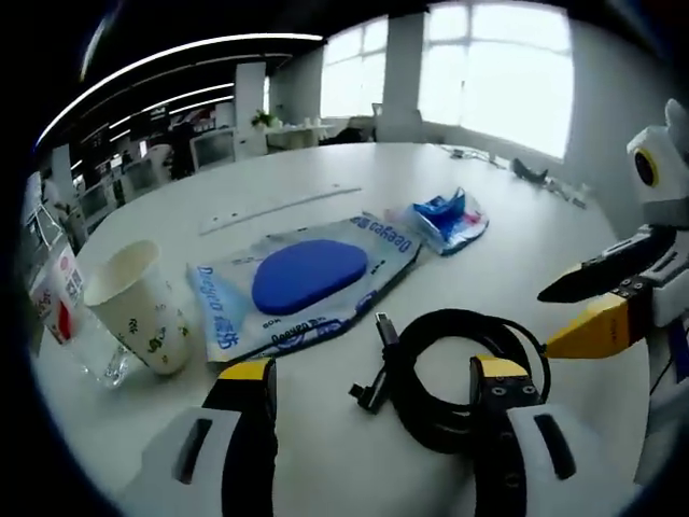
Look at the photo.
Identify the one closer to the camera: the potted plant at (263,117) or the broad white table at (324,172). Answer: broad white table
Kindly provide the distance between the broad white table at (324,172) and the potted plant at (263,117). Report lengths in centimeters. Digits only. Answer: 313.4
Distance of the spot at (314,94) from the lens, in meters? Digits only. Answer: 3.615
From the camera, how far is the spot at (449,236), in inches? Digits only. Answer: 10.4
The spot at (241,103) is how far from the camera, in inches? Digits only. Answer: 146.0
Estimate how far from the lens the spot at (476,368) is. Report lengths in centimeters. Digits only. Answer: 8.9
